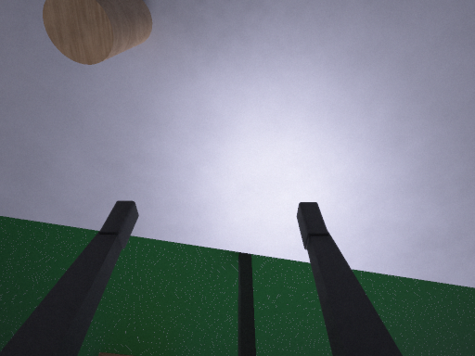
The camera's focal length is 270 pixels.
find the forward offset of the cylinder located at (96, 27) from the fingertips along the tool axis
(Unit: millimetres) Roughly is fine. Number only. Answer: 61
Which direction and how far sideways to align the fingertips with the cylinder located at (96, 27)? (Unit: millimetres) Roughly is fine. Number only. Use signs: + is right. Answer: -65
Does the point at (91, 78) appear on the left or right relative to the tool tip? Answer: left
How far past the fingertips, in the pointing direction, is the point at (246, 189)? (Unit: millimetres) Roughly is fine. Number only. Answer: 133
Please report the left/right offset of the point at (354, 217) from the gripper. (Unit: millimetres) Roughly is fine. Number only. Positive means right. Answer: 148
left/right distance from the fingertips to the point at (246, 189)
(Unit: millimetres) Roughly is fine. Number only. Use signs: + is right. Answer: 19
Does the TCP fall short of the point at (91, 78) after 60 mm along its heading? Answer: Yes
